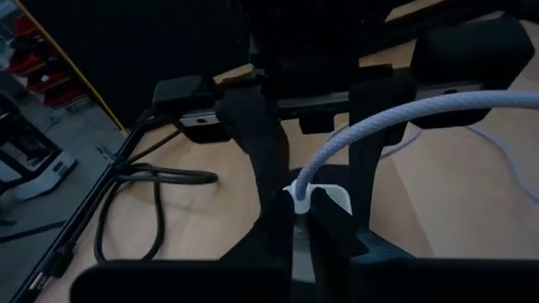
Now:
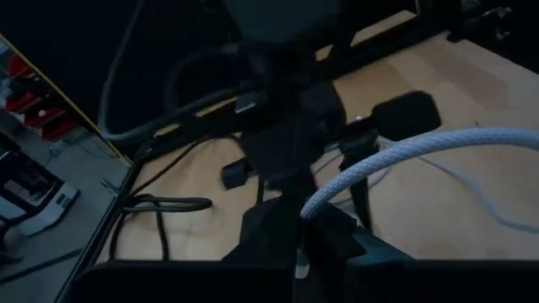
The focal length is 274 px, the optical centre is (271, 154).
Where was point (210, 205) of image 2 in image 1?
[216, 180]
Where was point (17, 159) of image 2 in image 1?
[16, 122]
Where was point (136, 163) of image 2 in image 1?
[136, 130]
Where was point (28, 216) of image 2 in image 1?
[24, 181]
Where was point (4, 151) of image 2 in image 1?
[3, 113]
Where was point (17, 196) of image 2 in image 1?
[15, 160]
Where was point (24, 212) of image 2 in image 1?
[20, 176]
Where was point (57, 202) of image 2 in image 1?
[54, 169]
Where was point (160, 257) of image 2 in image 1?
[154, 234]
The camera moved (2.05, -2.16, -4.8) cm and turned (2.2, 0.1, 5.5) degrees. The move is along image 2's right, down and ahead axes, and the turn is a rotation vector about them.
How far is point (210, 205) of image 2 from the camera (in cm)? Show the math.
Match in image 1: (216, 180)
Lens distortion: small
Without the rotation = (216, 180) rotated by (-2.2, -0.1, -5.5) degrees = (219, 196)
Parallax in x = 219 − 210 = 9 px, too small to triangulate
Depth by eye ≈ 42.4 cm
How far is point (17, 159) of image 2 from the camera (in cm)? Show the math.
Match in image 1: (16, 122)
Lens distortion: small
Without the rotation = (16, 122) rotated by (-2.2, -0.1, -5.5) degrees = (14, 157)
Parallax in x = 14 − 17 = -3 px, too small to triangulate
Depth by eye ≈ 239.4 cm
